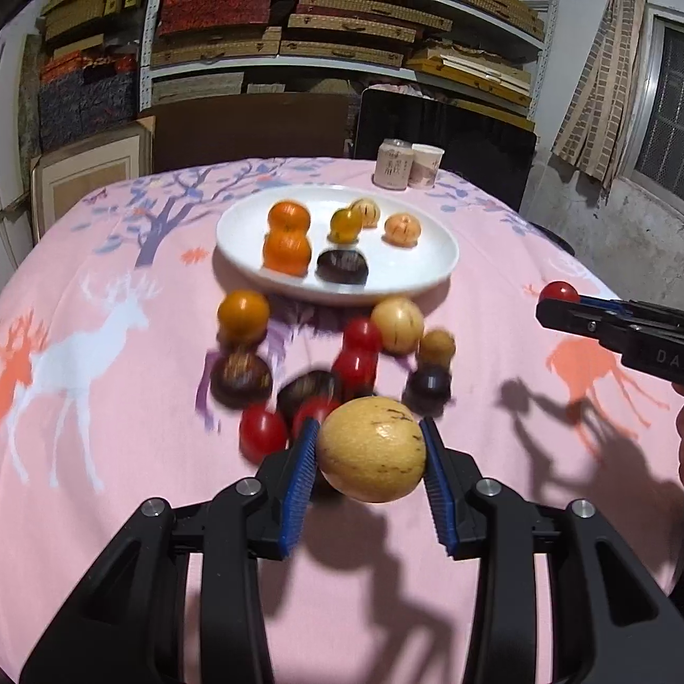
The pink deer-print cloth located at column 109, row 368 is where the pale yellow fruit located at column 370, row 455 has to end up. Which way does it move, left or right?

left

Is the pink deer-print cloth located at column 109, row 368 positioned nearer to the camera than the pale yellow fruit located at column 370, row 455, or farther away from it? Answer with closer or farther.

farther

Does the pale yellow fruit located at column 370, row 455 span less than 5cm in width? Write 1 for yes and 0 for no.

1

